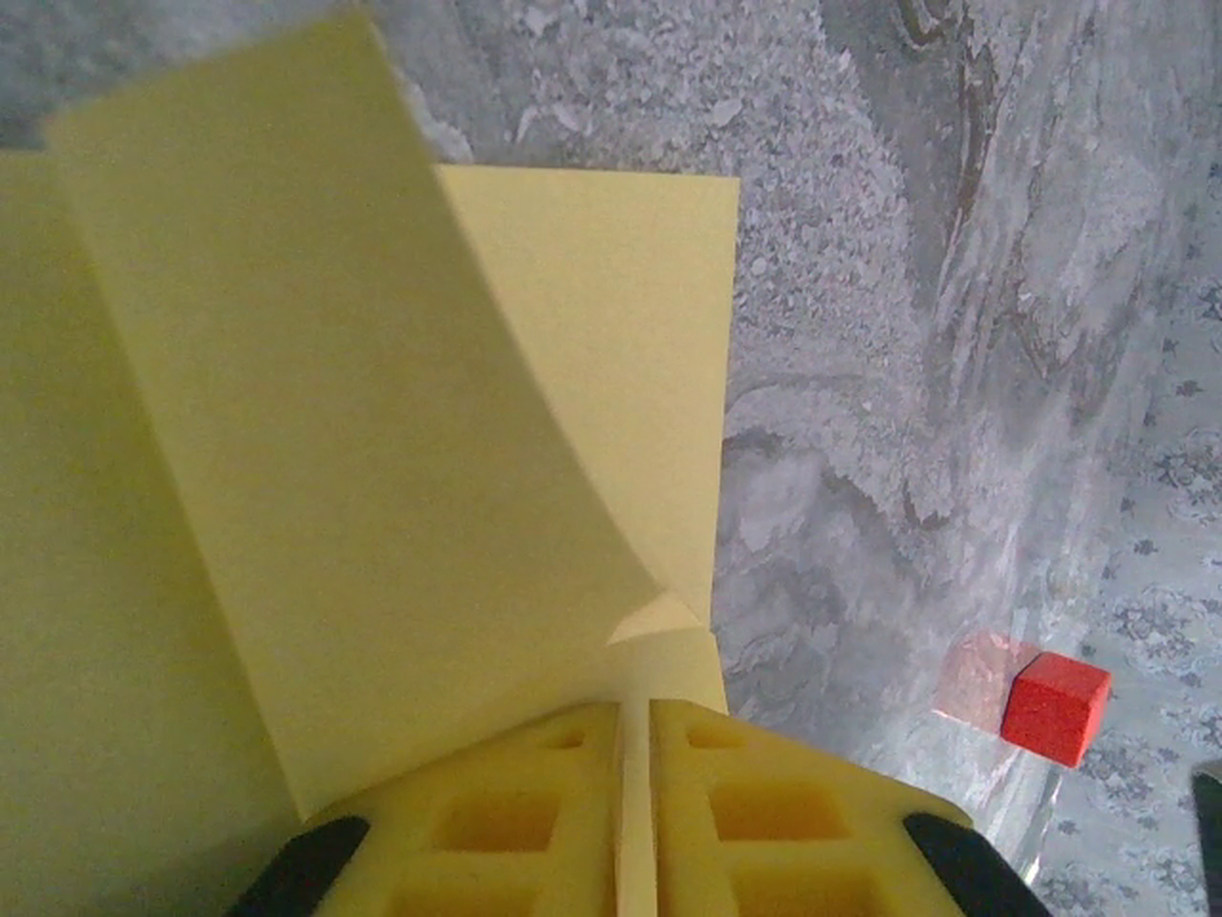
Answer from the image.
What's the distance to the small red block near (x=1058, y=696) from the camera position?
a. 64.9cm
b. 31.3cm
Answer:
b
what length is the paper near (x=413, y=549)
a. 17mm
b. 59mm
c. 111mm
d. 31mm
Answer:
b
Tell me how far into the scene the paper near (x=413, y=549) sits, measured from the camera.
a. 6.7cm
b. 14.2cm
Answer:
a
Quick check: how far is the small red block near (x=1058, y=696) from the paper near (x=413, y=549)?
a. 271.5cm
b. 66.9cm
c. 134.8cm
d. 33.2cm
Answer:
d
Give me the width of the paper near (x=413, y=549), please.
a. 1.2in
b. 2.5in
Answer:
a
